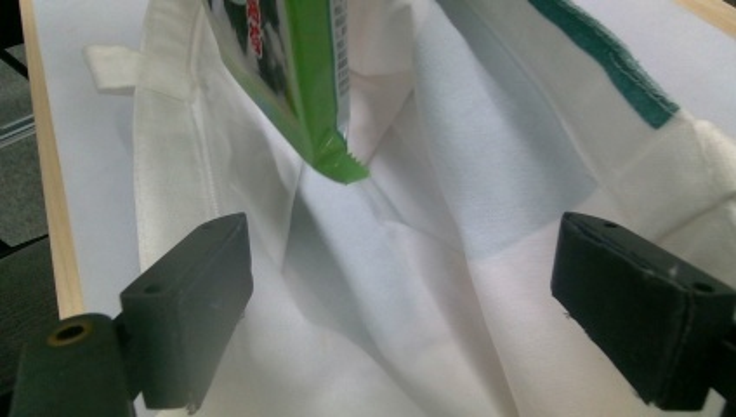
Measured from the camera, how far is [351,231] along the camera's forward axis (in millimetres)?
205

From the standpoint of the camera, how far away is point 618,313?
0.074 m

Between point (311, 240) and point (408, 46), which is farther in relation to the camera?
point (311, 240)

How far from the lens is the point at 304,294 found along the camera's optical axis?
7.63 inches

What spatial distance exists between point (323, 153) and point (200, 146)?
0.075 m

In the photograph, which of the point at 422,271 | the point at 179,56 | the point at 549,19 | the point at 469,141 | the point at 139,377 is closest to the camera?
the point at 139,377

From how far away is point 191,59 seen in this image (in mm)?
230

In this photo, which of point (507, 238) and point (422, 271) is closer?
point (507, 238)

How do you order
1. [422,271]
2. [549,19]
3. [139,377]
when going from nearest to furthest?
[139,377] → [549,19] → [422,271]

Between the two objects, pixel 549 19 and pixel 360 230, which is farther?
pixel 360 230

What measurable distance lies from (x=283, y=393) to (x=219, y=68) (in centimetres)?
20.2

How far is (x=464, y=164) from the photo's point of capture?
0.157 m

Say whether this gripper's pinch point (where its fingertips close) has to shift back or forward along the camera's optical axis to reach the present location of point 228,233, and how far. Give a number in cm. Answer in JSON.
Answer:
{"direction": "back", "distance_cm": 2.5}

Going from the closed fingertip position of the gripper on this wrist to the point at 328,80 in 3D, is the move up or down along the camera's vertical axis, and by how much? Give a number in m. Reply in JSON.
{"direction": "up", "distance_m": 0.050}

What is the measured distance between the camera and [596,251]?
0.257 ft

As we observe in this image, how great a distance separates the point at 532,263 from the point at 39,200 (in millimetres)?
1313

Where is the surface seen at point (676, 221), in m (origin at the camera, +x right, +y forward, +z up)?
(0.076, 0.093, -0.003)

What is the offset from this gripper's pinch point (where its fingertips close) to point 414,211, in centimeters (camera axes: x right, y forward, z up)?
(1.9, 11.5, 0.5)

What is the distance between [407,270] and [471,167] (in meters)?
0.068

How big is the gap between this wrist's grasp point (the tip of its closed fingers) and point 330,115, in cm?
5.2

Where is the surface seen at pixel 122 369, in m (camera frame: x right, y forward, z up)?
(-0.037, 0.056, -0.024)

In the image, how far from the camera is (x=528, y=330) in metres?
0.141

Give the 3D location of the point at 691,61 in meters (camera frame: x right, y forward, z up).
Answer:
(0.249, 0.288, 0.112)

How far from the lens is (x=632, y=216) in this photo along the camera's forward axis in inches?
4.20

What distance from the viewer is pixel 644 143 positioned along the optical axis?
10.8 centimetres

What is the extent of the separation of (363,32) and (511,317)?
17.5cm

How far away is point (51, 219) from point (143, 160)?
0.146 m
